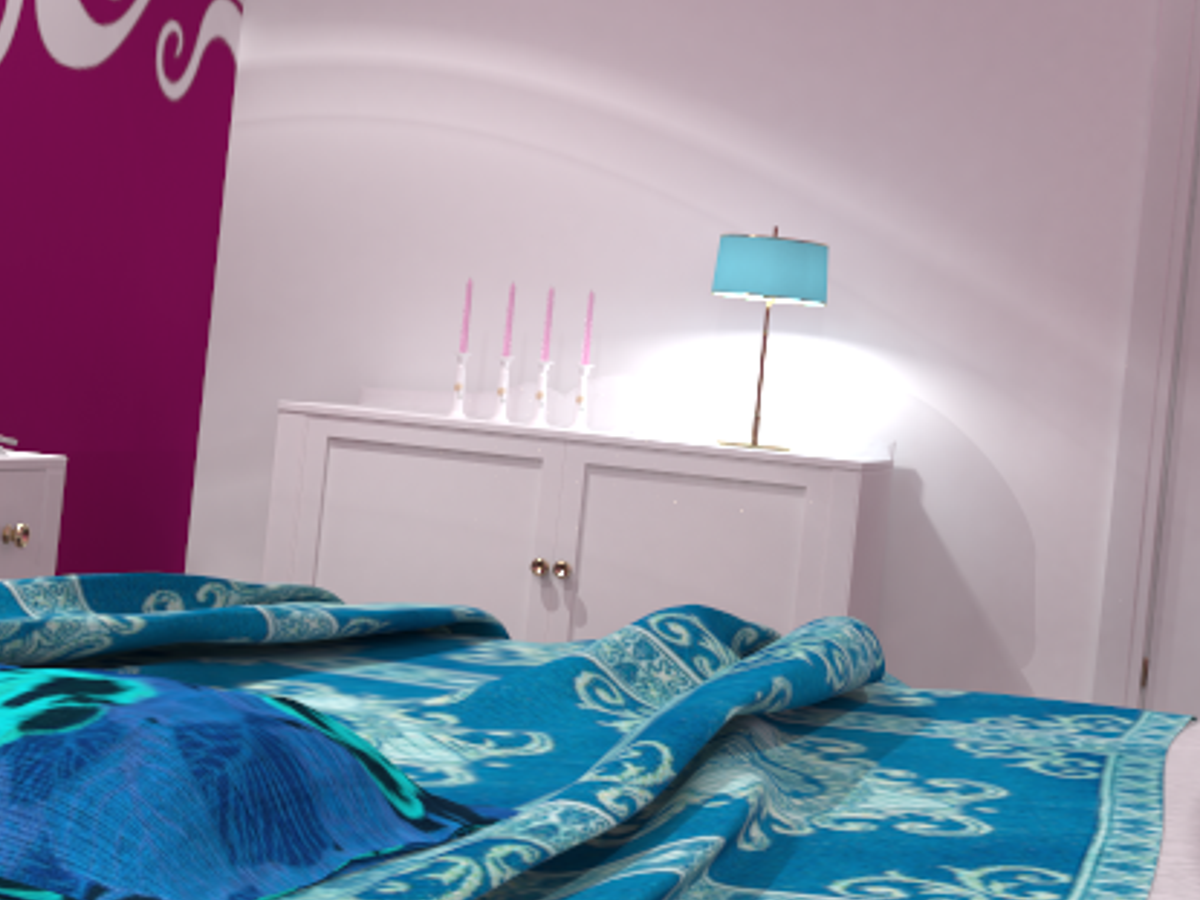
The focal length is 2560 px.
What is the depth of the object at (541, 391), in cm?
513.5
